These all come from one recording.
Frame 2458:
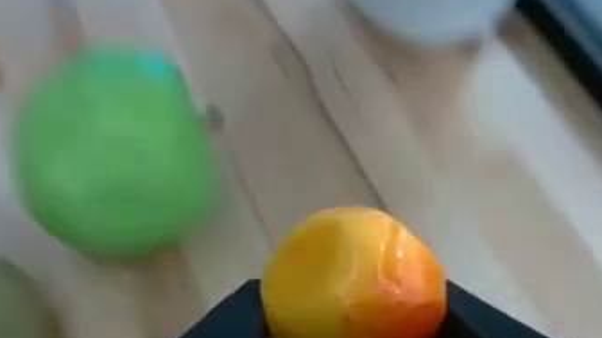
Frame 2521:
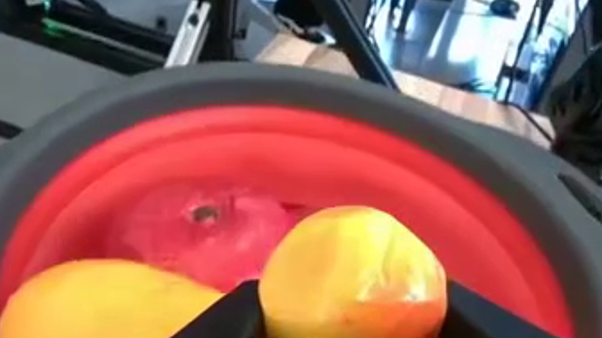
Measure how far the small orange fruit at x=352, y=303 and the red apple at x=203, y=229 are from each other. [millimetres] about 107mm
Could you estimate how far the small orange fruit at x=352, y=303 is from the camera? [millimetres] about 88mm
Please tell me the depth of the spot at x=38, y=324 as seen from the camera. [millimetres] about 131mm
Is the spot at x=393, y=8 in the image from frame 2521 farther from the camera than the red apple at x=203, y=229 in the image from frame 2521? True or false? true
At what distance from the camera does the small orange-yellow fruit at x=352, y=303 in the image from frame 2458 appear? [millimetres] about 86mm
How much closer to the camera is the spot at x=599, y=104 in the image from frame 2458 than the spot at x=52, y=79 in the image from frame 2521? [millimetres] 1735mm
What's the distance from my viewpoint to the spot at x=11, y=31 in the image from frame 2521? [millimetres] about 653mm
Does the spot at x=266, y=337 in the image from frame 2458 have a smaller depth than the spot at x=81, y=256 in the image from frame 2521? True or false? true
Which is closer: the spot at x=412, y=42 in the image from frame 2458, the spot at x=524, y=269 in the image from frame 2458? the spot at x=524, y=269 in the image from frame 2458
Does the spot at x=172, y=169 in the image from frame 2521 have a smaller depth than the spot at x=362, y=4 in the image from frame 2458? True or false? true
